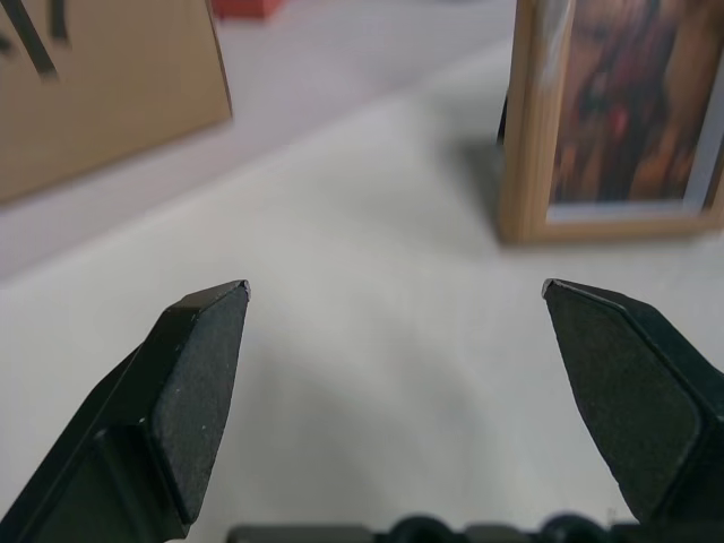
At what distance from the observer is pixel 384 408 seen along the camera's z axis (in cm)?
16.5

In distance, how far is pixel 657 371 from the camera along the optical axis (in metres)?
0.067

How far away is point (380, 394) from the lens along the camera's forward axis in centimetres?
16.9

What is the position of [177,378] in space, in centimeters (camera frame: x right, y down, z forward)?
(-2.7, 1.6, 6.6)

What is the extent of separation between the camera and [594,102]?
20.3 centimetres

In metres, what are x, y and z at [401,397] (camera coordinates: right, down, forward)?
(0.015, 0.047, 0.168)

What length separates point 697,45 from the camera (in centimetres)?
19.6

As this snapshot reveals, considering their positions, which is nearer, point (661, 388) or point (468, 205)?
point (661, 388)

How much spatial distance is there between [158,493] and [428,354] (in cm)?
13.0

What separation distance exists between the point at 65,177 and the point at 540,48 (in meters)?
0.261

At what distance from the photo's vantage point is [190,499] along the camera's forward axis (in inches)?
2.70

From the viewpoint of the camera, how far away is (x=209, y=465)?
7.7 centimetres

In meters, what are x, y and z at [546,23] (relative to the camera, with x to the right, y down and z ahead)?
(0.080, -0.108, 0.190)

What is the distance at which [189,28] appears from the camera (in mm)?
253

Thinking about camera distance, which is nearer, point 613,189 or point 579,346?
point 579,346

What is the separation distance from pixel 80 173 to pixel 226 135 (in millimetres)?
98

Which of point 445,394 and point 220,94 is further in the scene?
point 220,94

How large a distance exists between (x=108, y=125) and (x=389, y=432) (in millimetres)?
232

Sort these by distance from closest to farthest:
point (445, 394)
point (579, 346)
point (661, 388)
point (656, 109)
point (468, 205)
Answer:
point (661, 388)
point (579, 346)
point (445, 394)
point (656, 109)
point (468, 205)

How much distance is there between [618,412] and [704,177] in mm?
201

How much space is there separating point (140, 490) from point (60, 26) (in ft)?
0.814

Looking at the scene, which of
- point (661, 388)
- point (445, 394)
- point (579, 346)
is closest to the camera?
point (661, 388)

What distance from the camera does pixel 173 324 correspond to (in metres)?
0.073
